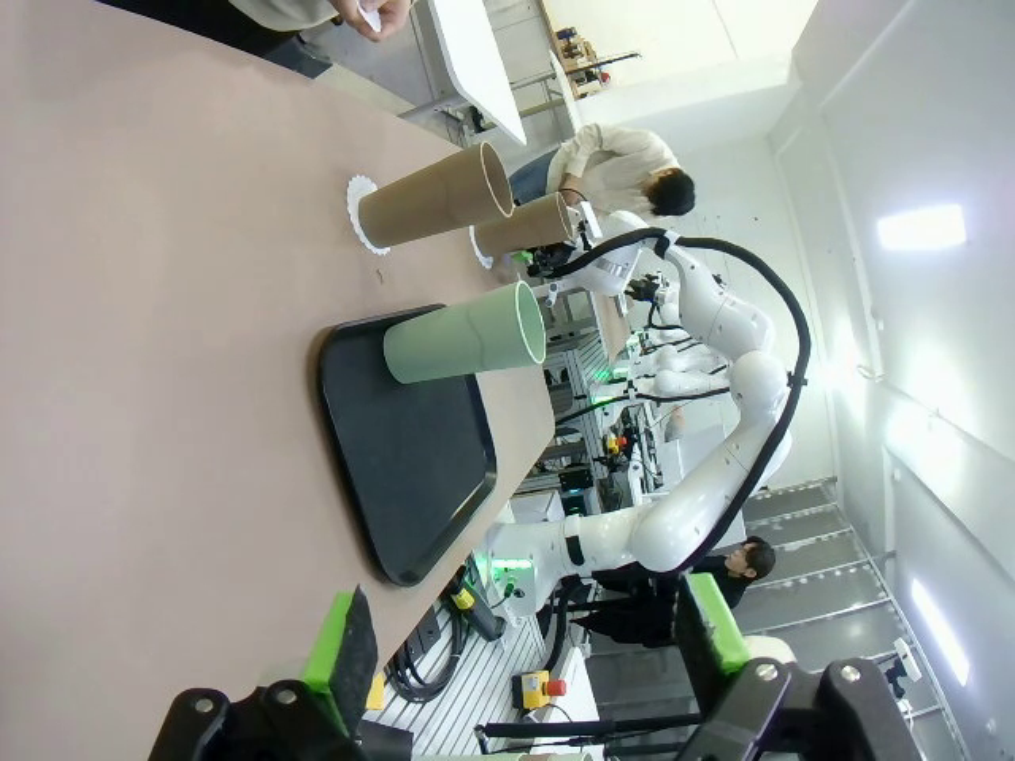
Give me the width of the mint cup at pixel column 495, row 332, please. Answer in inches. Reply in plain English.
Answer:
The width of the mint cup at pixel column 495, row 332 is 2.8 inches.
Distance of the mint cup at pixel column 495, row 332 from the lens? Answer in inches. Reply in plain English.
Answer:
The camera sees the mint cup at pixel column 495, row 332 at a depth of 21.6 inches.
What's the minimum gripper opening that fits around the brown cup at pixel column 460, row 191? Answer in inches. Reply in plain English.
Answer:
The physical width of the brown cup at pixel column 460, row 191 comes out to 2.8 inches.
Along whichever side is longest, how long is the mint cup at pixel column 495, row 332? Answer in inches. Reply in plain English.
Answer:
The overall length of the mint cup at pixel column 495, row 332 works out to 6.7 inches.
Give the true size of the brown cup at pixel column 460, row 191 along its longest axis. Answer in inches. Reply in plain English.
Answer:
The object referred to as the brown cup at pixel column 460, row 191 is roughly 6.7 inches long.
